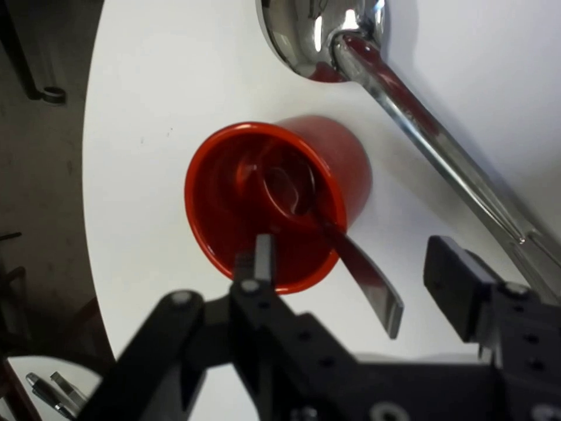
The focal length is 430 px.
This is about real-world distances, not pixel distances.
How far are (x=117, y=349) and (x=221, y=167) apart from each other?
0.929ft

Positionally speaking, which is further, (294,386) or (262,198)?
(262,198)

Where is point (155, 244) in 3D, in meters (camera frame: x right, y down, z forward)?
(-0.109, 0.029, 0.372)

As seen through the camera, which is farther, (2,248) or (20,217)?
(2,248)

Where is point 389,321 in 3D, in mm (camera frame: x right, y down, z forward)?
(39, 40, 155)

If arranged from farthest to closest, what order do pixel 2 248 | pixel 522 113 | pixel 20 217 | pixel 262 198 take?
1. pixel 2 248
2. pixel 20 217
3. pixel 262 198
4. pixel 522 113

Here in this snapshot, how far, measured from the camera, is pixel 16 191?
61.01 inches

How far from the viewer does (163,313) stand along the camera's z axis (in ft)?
0.361

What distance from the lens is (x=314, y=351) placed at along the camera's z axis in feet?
0.298

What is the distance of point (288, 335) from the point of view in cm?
9.6

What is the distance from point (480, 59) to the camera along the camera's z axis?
0.225 meters

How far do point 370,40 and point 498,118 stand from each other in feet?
0.262

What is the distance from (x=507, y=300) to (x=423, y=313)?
0.174 meters

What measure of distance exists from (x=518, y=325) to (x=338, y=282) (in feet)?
0.677

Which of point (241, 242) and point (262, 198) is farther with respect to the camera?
point (262, 198)

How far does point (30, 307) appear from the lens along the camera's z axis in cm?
175.3

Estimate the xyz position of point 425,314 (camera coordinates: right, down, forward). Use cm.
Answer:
(9.5, 6.9, 28.5)

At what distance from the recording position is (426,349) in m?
0.293

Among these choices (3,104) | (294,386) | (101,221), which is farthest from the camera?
(3,104)

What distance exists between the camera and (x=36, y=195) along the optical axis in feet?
4.934

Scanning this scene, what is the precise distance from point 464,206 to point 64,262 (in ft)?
5.249

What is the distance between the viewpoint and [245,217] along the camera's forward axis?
0.273 metres

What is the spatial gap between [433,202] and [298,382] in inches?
7.79
